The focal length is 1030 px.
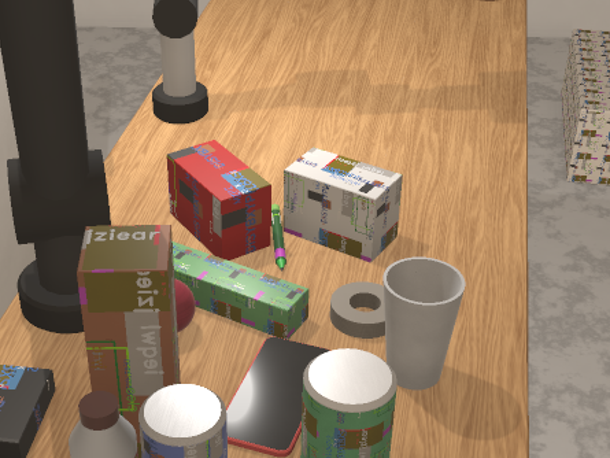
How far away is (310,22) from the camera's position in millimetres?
1699

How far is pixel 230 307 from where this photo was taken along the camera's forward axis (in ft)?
3.40

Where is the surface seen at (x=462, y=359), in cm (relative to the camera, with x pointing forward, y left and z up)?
(100.6, -15.1, -12.6)

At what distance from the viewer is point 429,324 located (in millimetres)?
914

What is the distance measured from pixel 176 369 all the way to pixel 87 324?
96 mm

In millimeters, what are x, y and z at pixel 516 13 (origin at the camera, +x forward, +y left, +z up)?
(1741, -345, 354)

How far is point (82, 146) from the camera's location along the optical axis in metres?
0.93

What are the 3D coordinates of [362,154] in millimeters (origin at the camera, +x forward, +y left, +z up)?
(1339, -73, 96)

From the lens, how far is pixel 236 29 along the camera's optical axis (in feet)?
5.49

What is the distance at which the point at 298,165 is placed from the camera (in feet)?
3.76

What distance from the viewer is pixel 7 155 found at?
1.84 m

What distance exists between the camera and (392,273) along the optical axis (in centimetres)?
94.9

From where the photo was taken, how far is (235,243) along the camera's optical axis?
112.5 cm
